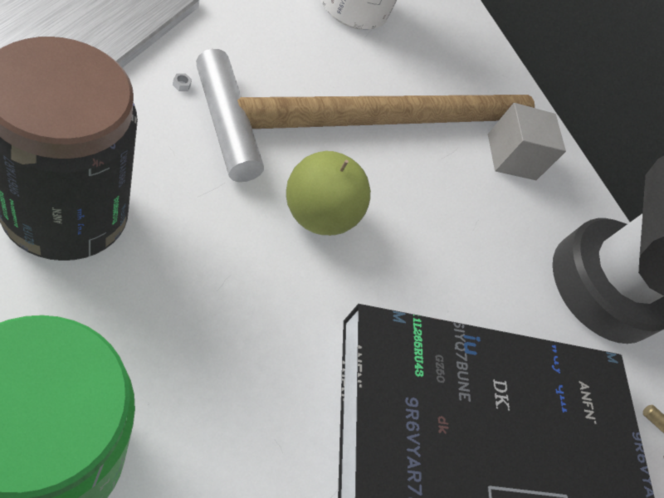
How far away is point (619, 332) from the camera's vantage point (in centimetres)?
48.0

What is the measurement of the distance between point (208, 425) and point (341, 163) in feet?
0.63

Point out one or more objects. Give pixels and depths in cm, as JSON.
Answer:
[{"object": "jar", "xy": [64, 147], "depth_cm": 28.8}, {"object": "hammer", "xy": [322, 112], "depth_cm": 48.8}, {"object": "block", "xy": [525, 142], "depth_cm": 52.1}, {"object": "nut", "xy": [183, 79], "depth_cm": 48.2}]

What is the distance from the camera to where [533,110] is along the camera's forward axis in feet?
1.79

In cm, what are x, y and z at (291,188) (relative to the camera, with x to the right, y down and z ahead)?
(-2.8, -4.2, 42.3)

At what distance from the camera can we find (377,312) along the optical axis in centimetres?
40.1

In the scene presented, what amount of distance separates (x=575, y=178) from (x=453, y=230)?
171 mm

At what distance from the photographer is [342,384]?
39.8 cm

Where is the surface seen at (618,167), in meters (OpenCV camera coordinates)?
(0.396, -0.113, 0.834)

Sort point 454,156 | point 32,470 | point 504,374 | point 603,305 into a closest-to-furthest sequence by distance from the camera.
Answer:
1. point 32,470
2. point 504,374
3. point 603,305
4. point 454,156

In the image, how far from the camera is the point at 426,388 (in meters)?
0.38

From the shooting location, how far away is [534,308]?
19.23 inches

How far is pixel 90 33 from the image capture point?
1.516ft

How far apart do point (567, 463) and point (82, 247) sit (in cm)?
33.6

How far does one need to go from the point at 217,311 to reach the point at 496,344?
193 millimetres

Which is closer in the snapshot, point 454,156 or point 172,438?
point 172,438

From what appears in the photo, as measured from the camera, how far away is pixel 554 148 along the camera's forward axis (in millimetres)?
529

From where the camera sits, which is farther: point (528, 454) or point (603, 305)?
point (603, 305)
